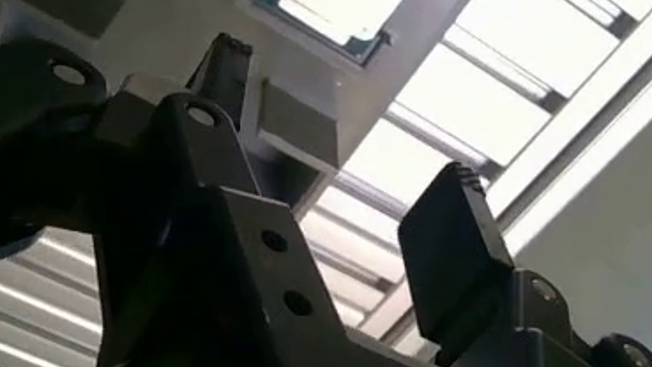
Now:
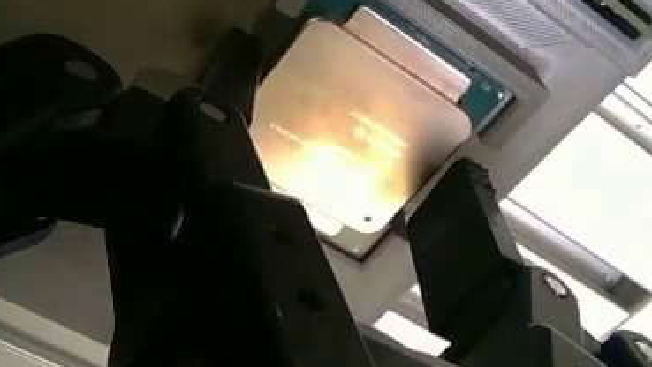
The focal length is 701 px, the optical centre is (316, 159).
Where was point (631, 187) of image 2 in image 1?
[539, 14]
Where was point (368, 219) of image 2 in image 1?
[365, 29]
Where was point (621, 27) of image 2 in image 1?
out of view
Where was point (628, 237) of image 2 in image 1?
[541, 51]
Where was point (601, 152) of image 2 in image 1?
out of view
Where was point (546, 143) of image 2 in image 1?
out of view
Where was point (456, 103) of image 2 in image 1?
out of view
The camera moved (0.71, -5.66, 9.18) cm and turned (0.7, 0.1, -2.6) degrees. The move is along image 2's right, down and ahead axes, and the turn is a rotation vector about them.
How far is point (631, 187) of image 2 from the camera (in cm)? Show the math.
In image 1: (539, 14)
Lens distortion: small
Corrected for the turn = (539, 14) rotated by (-0.7, -0.1, 2.6) degrees = (543, 33)
Disparity in y = 33 - 187 = -154 px
Pixels from centre = 33 - 159 = -126 px
Depth = (focal length * move down - pixels from centre * move ahead) / disparity = (701 * (-5.66) - (-126) * 9.18) / (-154) = (-3967.66 - (-1156.68)) / (-154) = -2810.98 / (-154) = 18.3 cm
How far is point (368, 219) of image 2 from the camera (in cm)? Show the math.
In image 1: (365, 29)
Lens distortion: small
Corrected for the turn = (365, 29) rotated by (-0.7, -0.1, 2.6) degrees = (369, 40)
Disparity in y = 40 - 219 = -179 px
Pixels from centre = 40 - 159 = -119 px
Depth = (focal length * move down - pixels from centre * move ahead) / disparity = (701 * (-5.66) - (-119) * 9.18) / (-179) = (-3967.66 - (-1092.42)) / (-179) = -2875.24 / (-179) = 16.1 cm
